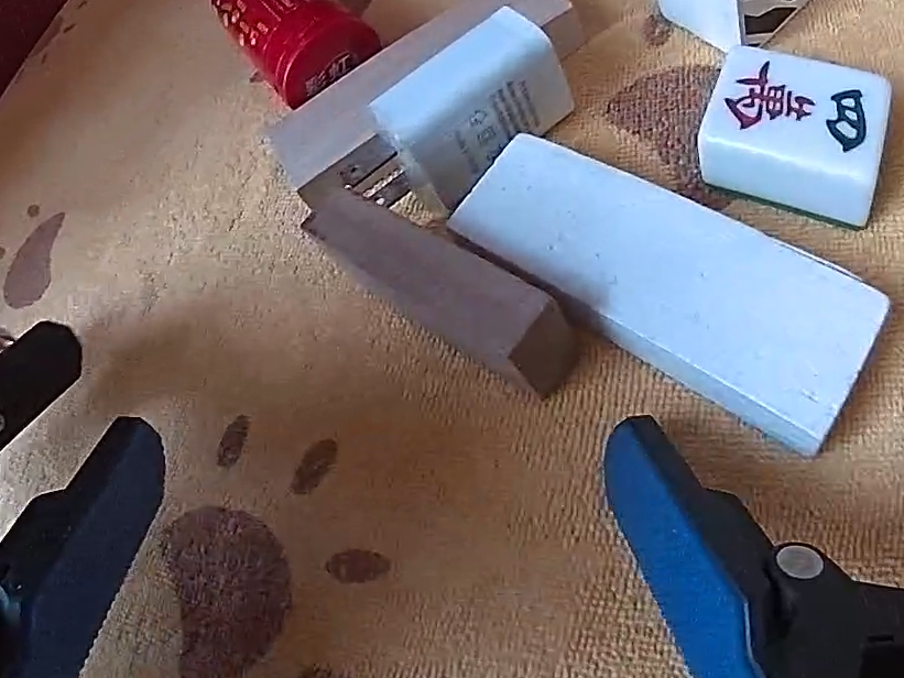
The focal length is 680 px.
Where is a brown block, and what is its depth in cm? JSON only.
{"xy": [479, 308], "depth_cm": 11.7}
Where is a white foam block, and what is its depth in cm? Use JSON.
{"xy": [754, 323], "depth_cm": 10.4}
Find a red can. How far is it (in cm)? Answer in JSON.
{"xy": [302, 40], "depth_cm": 18.6}
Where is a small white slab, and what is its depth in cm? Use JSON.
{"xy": [791, 134], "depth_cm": 11.4}
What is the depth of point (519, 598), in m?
0.11
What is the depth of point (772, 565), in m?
0.07
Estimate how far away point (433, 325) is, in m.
0.12
